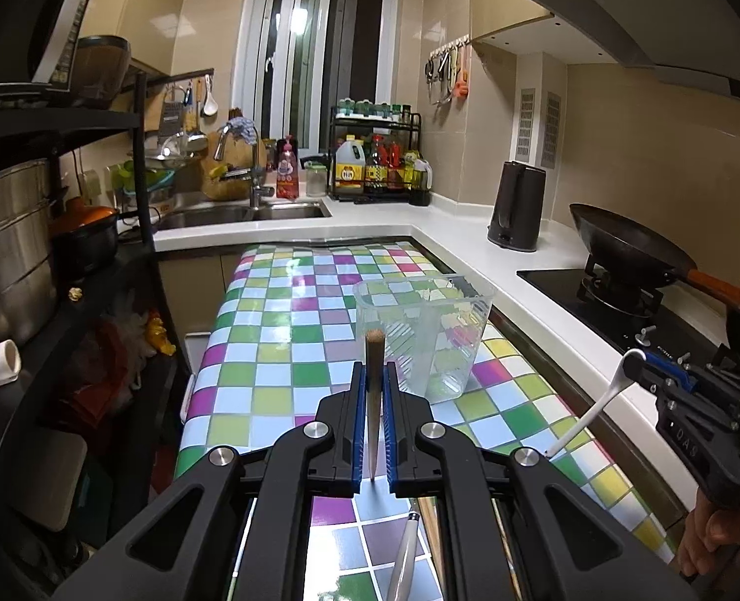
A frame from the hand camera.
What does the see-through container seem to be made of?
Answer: Clear plastic.
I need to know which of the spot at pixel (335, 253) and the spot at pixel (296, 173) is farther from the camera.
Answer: the spot at pixel (296, 173)
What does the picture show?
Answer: A kitchen with a colourful checkered table in the middle, where a black gripper holds a thin utensil upright near a clear container.
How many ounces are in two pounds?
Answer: There are 32 ounces in two pounds.
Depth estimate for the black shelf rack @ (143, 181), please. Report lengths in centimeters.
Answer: 60.8 centimeters
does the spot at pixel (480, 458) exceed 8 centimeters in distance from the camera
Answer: no
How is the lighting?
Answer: The kitchen is lit indoors, with bright reflections on the shiny tabletop and dark windows behind.
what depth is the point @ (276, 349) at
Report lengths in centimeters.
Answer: 43.4 centimeters
